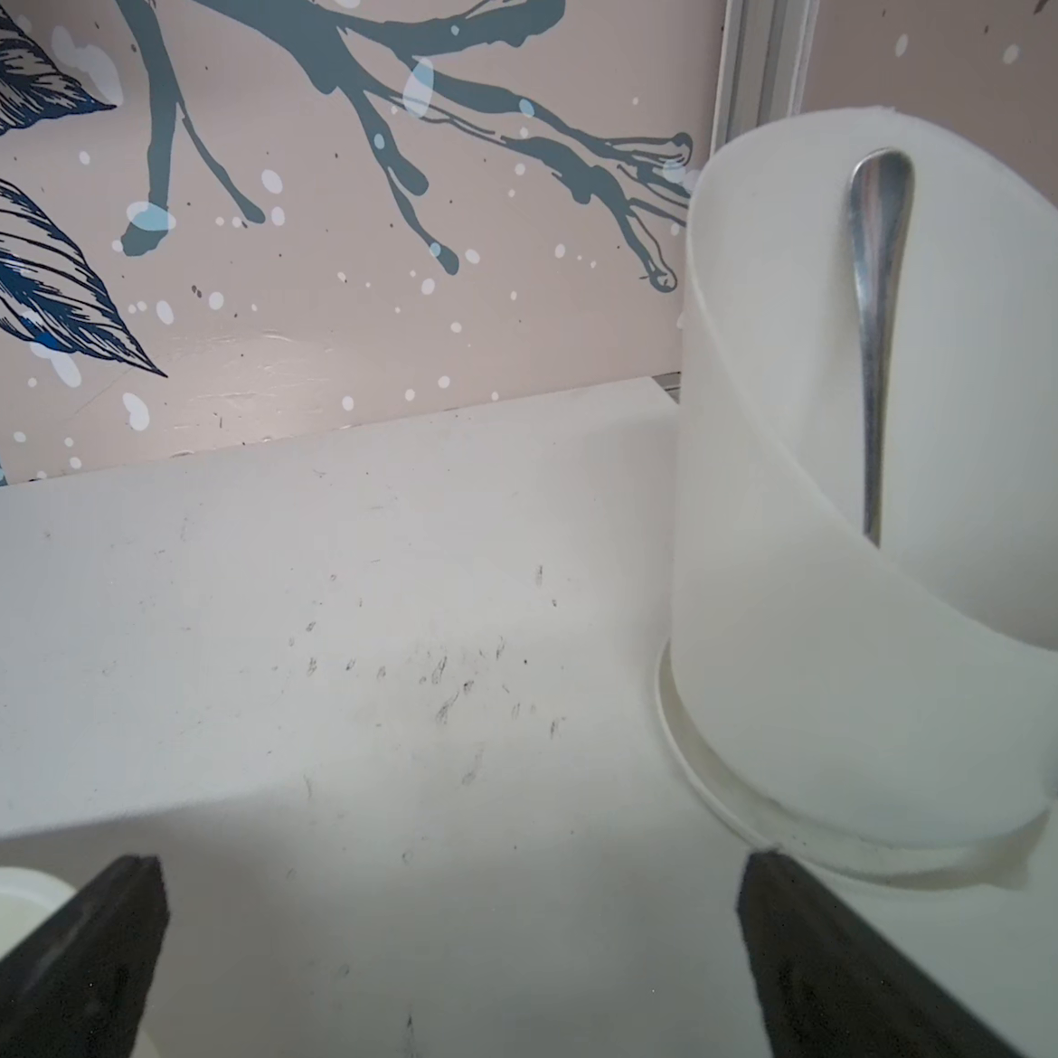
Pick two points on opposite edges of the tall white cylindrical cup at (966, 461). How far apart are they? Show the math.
Real span ≈ 18.6 cm
Edges: (949, 848), (980, 150)
Span in pixels = √((980 - 949)² + (848 - 150)²) = 699 px
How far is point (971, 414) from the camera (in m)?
0.196
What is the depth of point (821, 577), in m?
0.137
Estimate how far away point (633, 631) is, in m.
0.278
